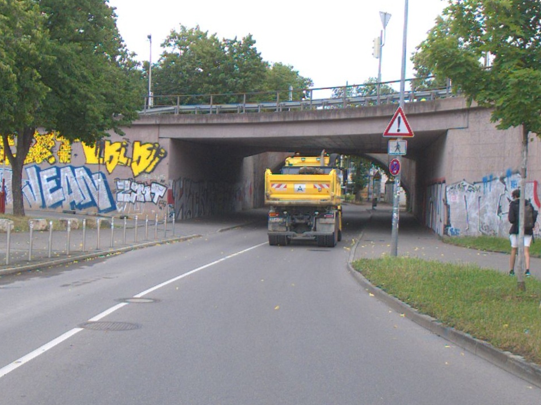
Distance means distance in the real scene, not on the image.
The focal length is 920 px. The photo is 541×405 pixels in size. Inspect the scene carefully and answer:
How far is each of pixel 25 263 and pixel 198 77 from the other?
59428 millimetres

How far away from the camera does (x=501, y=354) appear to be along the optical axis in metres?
9.85

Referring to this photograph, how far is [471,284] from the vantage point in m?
16.4

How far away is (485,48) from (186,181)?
41452 mm

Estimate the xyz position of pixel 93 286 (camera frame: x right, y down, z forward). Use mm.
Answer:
(-3267, 1491, 16821)

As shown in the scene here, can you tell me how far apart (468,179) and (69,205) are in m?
23.9

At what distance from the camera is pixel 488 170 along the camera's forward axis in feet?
122

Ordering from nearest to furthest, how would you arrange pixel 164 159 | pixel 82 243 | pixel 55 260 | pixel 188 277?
pixel 188 277 < pixel 55 260 < pixel 82 243 < pixel 164 159

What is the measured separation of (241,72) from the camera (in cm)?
7888

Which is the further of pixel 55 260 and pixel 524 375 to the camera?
pixel 55 260

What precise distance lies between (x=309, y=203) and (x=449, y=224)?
8.69 metres

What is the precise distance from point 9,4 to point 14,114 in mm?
3902

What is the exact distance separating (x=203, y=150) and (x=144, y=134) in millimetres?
9554

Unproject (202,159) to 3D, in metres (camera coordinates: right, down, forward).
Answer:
(-4.41, -2.65, 59.96)

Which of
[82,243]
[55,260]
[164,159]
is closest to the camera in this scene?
[55,260]

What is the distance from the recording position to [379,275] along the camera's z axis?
61.4 ft

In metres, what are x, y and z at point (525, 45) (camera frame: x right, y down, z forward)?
(3.76, -2.23, 14.07)

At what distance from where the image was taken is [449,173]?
3925cm

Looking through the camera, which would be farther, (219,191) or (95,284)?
(219,191)

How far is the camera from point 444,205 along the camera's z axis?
131 ft

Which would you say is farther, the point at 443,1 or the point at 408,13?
the point at 408,13

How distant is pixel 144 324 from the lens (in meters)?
11.9

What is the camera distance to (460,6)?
15002 millimetres
